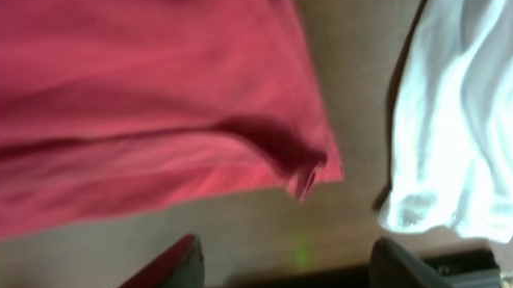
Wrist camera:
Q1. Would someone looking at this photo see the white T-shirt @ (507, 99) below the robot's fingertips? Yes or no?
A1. No.

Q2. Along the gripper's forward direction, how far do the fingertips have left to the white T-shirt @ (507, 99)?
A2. Roughly 10.0 cm.

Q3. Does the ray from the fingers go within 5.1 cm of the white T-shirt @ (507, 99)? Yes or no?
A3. No.

